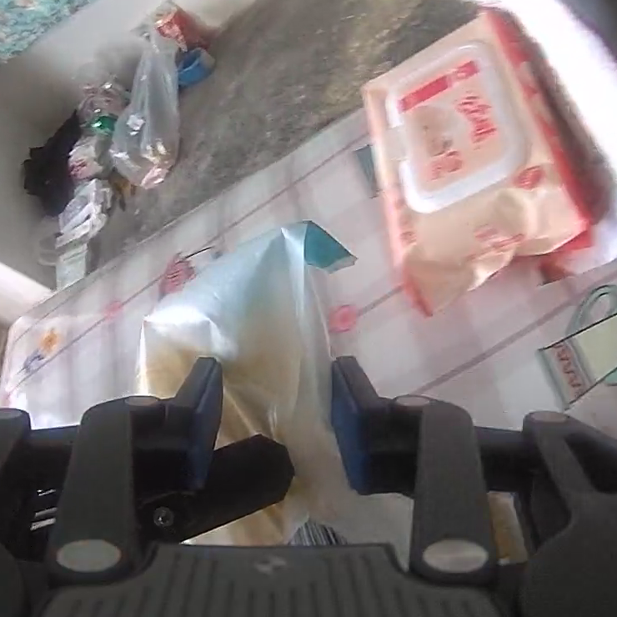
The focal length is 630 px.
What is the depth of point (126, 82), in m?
1.85
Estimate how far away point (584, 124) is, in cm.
29.2
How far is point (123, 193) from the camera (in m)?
1.73
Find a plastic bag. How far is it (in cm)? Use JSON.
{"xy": [144, 149], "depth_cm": 160.4}
